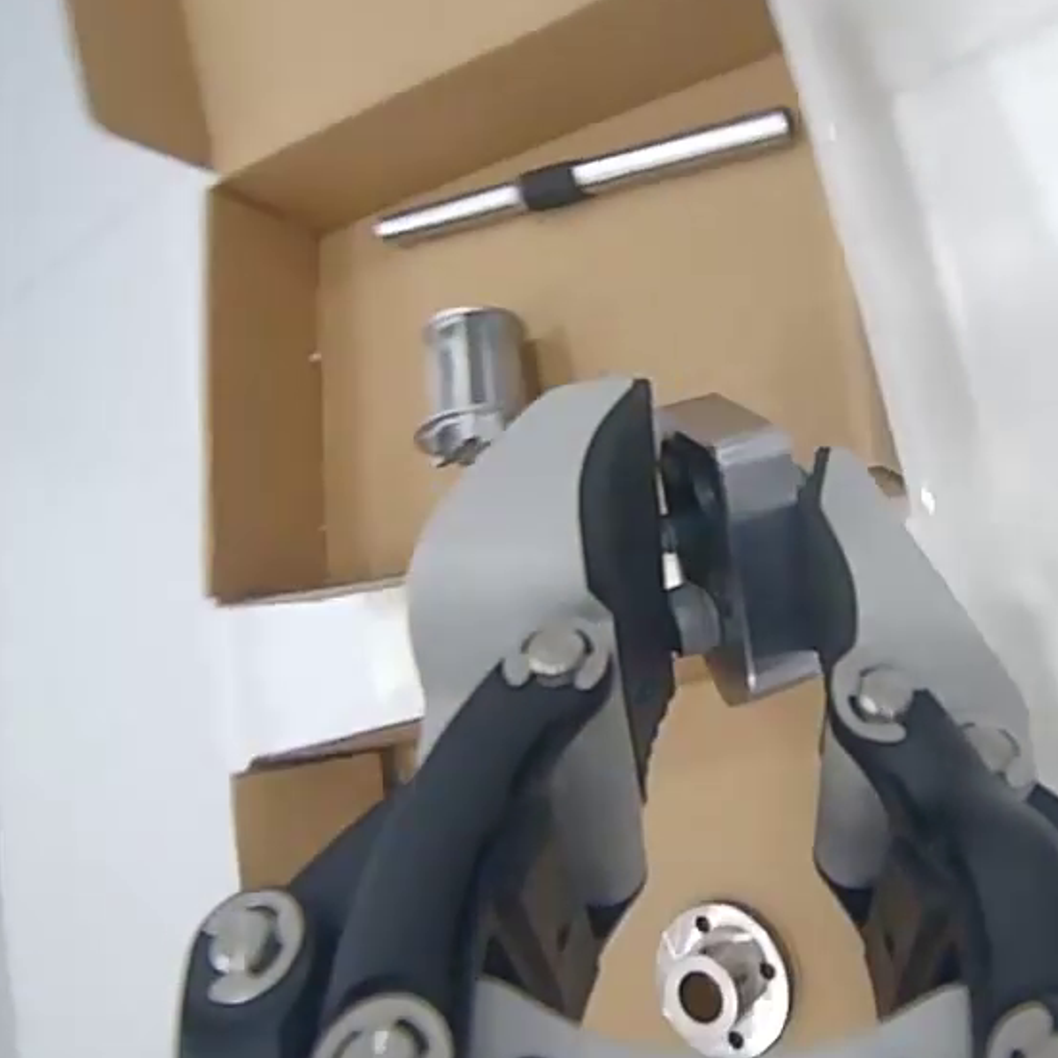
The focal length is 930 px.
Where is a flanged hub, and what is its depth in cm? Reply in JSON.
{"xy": [718, 976], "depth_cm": 33.1}
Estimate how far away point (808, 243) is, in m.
0.380
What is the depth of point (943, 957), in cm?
7.8
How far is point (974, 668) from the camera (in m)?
0.099
